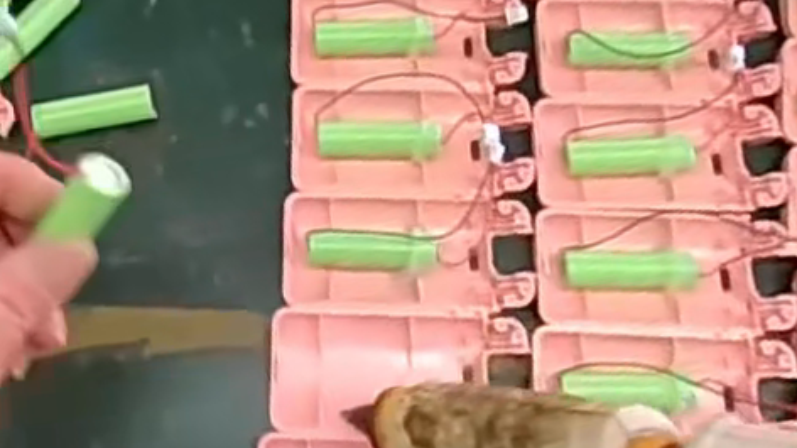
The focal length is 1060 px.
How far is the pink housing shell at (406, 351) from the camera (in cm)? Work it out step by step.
Opposite edges: (269, 351), (529, 351)
Physical span ~ 9.8 cm
Apparent span = 529 - 269 = 260 px
Distance = focal length * physical span / apparent span = 1060 * 9.8 / 260 = 40.0 cm
